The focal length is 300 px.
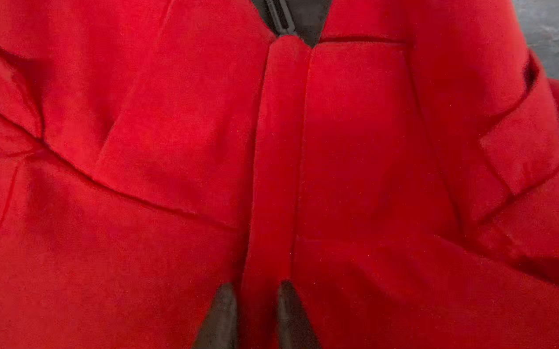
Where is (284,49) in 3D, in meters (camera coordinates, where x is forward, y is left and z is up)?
(0.117, -0.002, 0.048)

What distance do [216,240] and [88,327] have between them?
2.07 inches

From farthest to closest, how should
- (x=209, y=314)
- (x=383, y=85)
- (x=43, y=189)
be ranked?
(x=383, y=85)
(x=43, y=189)
(x=209, y=314)

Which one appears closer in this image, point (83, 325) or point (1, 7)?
point (1, 7)

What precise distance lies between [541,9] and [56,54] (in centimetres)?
25.0

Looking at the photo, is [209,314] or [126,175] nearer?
[209,314]

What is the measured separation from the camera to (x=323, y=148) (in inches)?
5.10

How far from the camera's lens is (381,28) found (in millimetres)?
125

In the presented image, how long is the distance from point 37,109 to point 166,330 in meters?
0.089

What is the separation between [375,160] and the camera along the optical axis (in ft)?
0.429

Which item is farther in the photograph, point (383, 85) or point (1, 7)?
point (383, 85)

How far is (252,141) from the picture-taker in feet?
0.396

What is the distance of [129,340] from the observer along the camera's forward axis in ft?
0.365

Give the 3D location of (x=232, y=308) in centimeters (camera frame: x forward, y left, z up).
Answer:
(9.0, 1.4, -3.6)

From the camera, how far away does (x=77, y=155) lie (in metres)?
0.107

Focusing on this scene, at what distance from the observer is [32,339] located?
10.4 centimetres

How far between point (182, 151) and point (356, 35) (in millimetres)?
89

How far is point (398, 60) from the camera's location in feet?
0.414

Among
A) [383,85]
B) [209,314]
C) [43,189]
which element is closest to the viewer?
[209,314]

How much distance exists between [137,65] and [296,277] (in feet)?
0.326

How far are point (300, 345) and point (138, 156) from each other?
0.081 metres

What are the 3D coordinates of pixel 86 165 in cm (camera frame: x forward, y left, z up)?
(10.8, 7.4, 0.4)

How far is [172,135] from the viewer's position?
0.111 m
